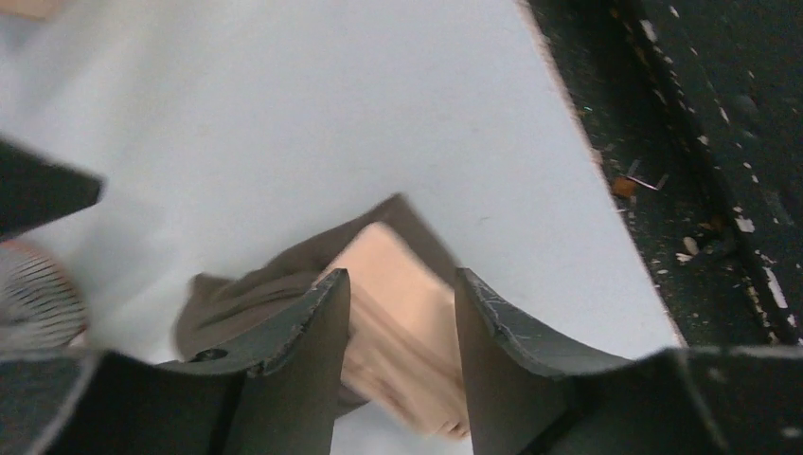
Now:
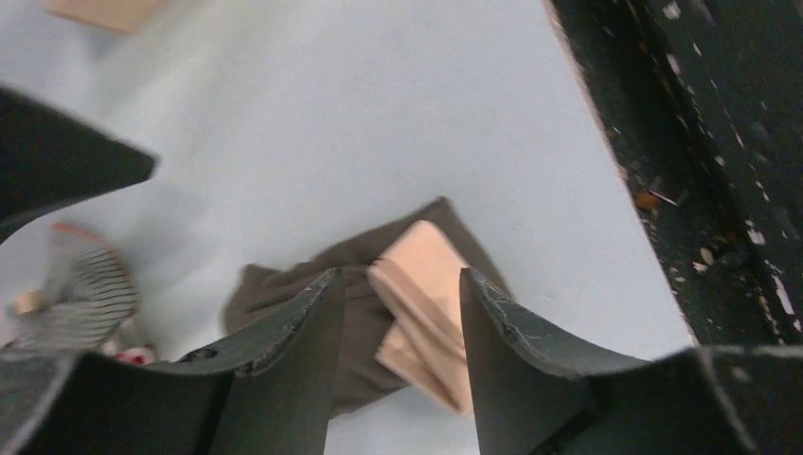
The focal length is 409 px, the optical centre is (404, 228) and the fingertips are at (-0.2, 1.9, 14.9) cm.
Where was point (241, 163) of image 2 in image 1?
[183, 164]
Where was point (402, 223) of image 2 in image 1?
[356, 224]
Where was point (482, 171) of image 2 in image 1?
[442, 161]
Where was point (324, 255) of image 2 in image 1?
[277, 261]
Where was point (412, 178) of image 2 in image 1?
[366, 174]
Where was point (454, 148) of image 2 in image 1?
[409, 138]
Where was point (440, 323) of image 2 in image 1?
[399, 335]
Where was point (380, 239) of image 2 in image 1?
[333, 243]
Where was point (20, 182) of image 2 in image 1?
out of view
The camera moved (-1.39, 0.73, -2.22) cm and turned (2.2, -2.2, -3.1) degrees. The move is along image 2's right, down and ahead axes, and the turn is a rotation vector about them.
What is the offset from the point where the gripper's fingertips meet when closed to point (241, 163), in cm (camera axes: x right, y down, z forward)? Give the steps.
Match in image 1: (183, 164)
Lens distortion: small
Without the rotation = (183, 164) rotated by (-2.2, 2.2, 3.1) degrees = (207, 170)
Disparity in x = 207 − 241 = -34 px
Pixels from centre = 207 − 404 = -197 px
Depth = (focal length × move right − pixels from centre × move ahead) ÷ disparity = (409 × (-1.39) − (-197) × (-2.22)) ÷ (-34) = (-568.51 − 437.34) ÷ (-34) = -1005.85 ÷ (-34) = 29.6 cm
Right of the camera = (x − centre x) × depth ÷ focal length = (241 − 404) × 29.6 ÷ 409 = -11.8 cm
Down from the camera = (y − centre y) × depth ÷ focal length = (163 − 228) × 29.6 ÷ 409 = -4.7 cm
From the fingertips = (right, down, depth) − fingertips = (-11.8, -4.7, 29.6) − (-0.2, 1.9, 14.9) = (-11.6, -6.6, 14.7) cm
Between the fingers? no
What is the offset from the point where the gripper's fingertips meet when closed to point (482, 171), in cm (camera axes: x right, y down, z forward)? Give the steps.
Match in image 1: (442, 161)
Lens distortion: small
Without the rotation = (442, 161) rotated by (-2.2, 2.2, 3.1) degrees = (461, 179)
Disparity in x = 461 − 482 = -21 px
Pixels from centre = 461 − 404 = 57 px
Depth = (focal length × move right − pixels from centre × move ahead) ÷ disparity = (409 × (-1.39) − 57 × (-2.22)) ÷ (-21) = (-568.51 − (-126.54)) ÷ (-21) = -441.97 ÷ (-21) = 21.0 cm
Right of the camera = (x − centre x) × depth ÷ focal length = (482 − 404) × 21.0 ÷ 409 = 4.0 cm
Down from the camera = (y − centre y) × depth ÷ focal length = (171 − 228) × 21.0 ÷ 409 = -2.9 cm
From the fingertips = (right, down, depth) − fingertips = (4.0, -2.9, 21.0) − (-0.2, 1.9, 14.9) = (4.2, -4.8, 6.1) cm
Between the fingers? no
